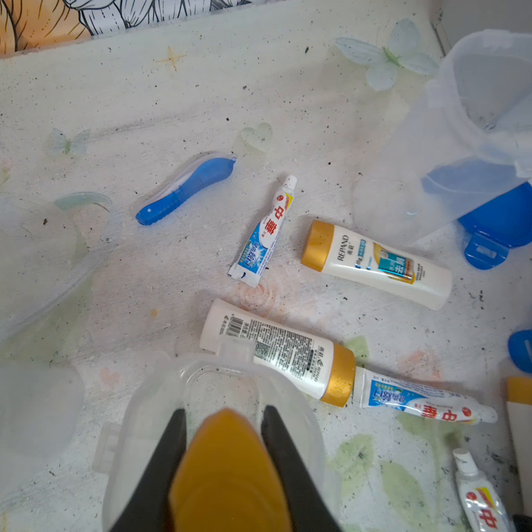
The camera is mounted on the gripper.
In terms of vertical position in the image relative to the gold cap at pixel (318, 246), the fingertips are further down.
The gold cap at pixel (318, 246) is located 7.2 inches from the end effector's fingertips.
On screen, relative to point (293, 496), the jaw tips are higher.
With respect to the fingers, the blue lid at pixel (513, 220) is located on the right.
